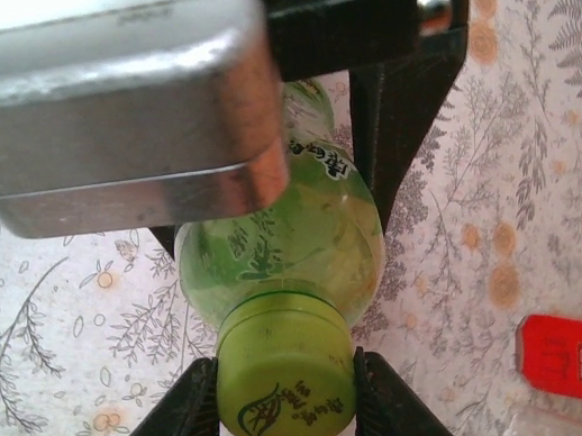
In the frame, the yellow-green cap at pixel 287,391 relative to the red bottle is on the left.
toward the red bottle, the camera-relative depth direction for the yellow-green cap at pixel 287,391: farther
